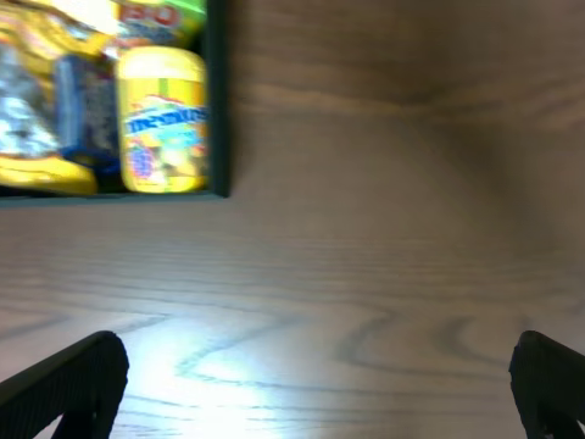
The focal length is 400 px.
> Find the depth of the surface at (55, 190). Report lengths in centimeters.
~28.4cm.
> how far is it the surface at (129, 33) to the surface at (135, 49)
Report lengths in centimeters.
~5.1cm.
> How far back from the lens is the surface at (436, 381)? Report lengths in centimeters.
~35.7cm.
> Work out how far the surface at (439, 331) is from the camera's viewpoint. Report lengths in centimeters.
~35.7cm.
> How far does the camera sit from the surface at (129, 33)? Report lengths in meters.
~0.294m.
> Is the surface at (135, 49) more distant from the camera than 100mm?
Yes.
